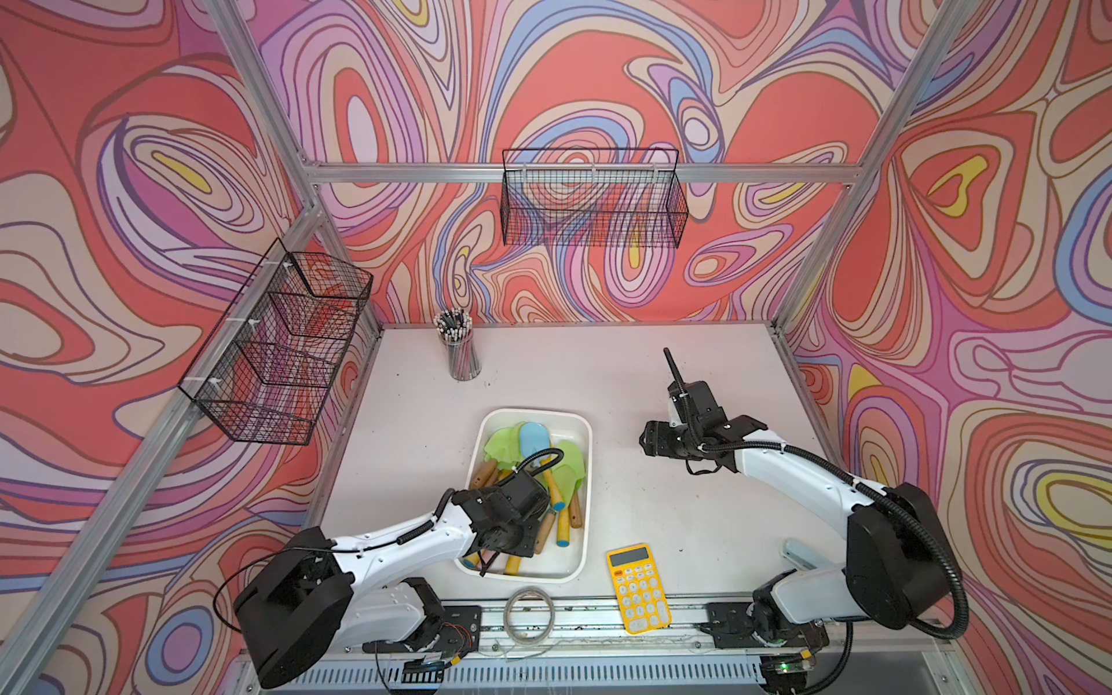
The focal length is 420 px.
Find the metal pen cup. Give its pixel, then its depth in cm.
(454, 325), 97.3 cm
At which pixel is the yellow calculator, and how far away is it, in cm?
(643, 604), 76.6 cm
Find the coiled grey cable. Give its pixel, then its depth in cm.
(509, 599), 76.7 cm
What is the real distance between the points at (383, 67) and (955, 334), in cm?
110.8
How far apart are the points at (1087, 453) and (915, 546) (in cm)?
29.8
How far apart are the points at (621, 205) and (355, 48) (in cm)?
59.2
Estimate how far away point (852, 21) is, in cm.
73.5
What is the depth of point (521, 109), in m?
0.835
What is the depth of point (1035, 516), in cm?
59.4
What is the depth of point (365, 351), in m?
1.219
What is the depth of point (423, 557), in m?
0.521
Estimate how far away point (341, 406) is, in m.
1.087
